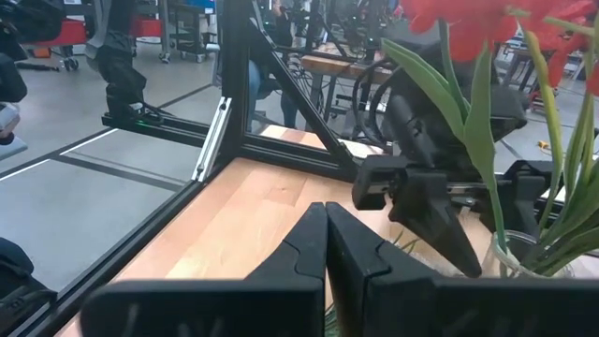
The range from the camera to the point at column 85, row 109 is 8 ft.
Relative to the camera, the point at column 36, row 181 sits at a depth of 5 ft.
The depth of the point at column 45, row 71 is 11 ft.
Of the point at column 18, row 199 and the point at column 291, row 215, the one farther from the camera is the point at column 18, row 199.
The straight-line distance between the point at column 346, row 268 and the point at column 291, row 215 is 1 ft.
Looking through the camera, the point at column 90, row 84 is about 10 ft away.
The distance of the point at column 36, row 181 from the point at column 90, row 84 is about 6 ft.
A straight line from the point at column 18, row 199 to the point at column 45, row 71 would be 9 ft long.
